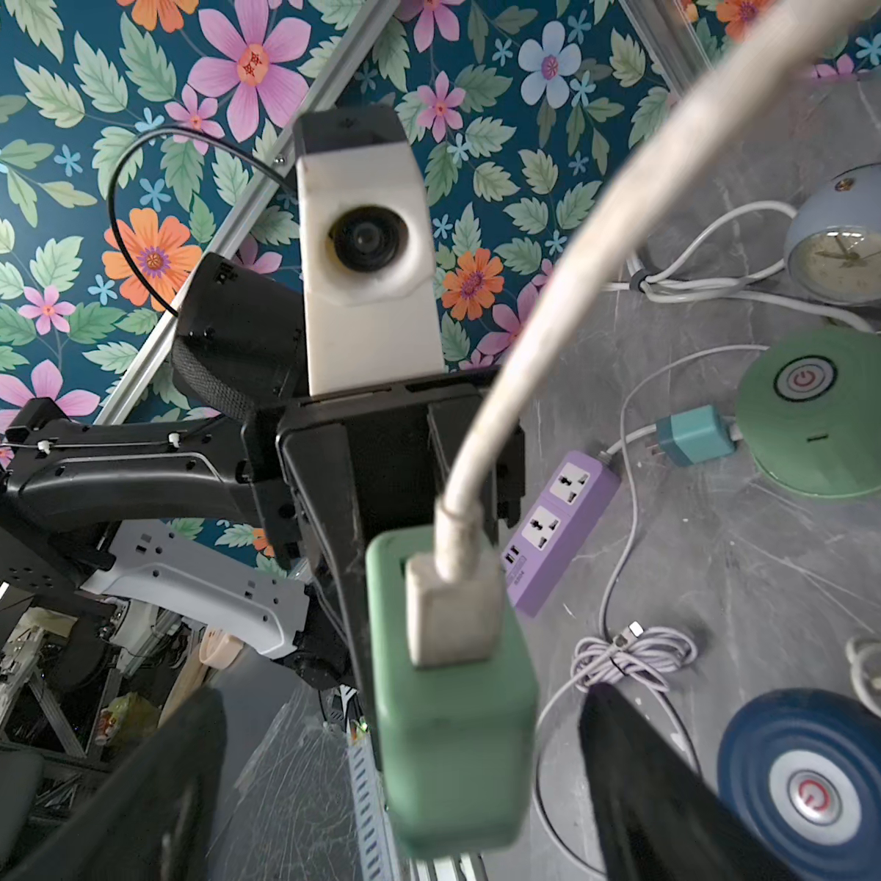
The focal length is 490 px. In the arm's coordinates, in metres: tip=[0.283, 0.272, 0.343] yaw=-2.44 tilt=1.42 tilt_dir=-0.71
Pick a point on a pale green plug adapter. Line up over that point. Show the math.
Pale green plug adapter: at (456, 717)
Where the gripper would land: (391, 710)
Error right in the picture: about 0.015 m
Error up in the picture: about -0.004 m
Picture right, in the arm's axes = (cos(yaw), sin(yaw)) = (cos(-2.44), sin(-2.44)) = (-0.764, -0.645)
Picture up, in the arm's axes = (-sin(yaw), cos(yaw)) = (0.645, -0.764)
Move = error right * picture right + error up * picture up = 0.015 * (-0.764, -0.645) + (-0.004) * (0.645, -0.764) = (-0.014, -0.007) m
Target = tip + move = (0.283, 0.272) + (-0.014, -0.007) = (0.269, 0.265) m
Distance to move = sqrt((-0.014)^2 + (-0.007)^2) = 0.016 m
Already lined up (within 0.02 m)? 0.016 < 0.02, so yes
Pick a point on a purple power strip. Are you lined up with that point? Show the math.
Purple power strip: at (573, 500)
Where the gripper would land: (391, 710)
Error right in the picture: about -0.057 m, ignoring height (the point only appears right of the landing spot because of the viewpoint)
Error up in the picture: about 0.284 m
Picture right, in the arm's axes = (cos(yaw), sin(yaw)) = (cos(-2.44), sin(-2.44)) = (-0.764, -0.645)
Picture up, in the arm's axes = (-sin(yaw), cos(yaw)) = (0.645, -0.764)
Move = error right * picture right + error up * picture up = -0.057 * (-0.764, -0.645) + 0.284 * (0.645, -0.764) = (0.227, -0.180) m
Target = tip + move = (0.283, 0.272) + (0.227, -0.180) = (0.510, 0.092) m
Distance to move = sqrt(0.227^2 + (-0.180)^2) = 0.290 m
Lined up (within 0.02 m)? 0.290 >= 0.02, so no
